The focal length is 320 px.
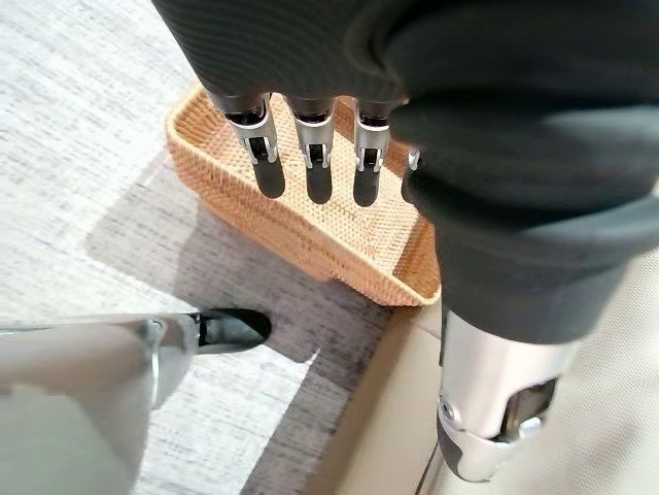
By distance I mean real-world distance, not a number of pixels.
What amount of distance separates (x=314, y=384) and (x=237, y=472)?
17.6 centimetres

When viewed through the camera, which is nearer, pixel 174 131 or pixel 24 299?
pixel 174 131

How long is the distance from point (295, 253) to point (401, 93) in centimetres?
43.1

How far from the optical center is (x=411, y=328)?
41.6cm

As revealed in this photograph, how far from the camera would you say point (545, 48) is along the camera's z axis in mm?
41

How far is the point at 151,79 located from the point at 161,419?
21.75 inches

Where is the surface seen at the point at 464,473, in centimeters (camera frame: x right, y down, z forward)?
(3.5, 5.6, 8.7)

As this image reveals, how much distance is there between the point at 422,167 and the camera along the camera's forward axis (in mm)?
64

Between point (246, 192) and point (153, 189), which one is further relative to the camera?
point (153, 189)

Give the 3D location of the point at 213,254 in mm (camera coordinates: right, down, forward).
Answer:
(-207, -20, 532)

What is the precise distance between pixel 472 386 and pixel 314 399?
52.9 cm

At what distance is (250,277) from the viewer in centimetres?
54.8

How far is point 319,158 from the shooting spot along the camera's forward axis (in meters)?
0.162

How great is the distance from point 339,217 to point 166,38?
45.0cm

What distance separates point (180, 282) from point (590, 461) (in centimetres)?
54.3

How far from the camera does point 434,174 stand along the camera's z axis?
0.200ft

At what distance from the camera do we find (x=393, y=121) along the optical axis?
0.060 meters

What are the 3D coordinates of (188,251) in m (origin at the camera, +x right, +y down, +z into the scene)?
(-0.242, -0.025, 0.520)

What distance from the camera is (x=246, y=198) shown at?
37.1 centimetres

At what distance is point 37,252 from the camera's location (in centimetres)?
45.4

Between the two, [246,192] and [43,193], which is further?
[43,193]
